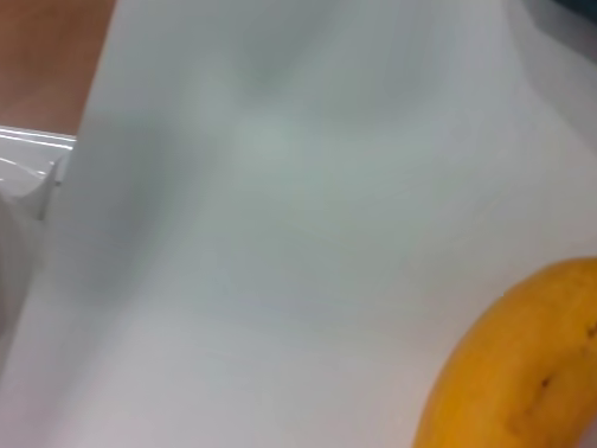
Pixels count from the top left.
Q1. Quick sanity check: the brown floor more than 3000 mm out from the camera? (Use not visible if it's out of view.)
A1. no

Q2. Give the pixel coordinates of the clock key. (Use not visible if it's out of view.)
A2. not visible

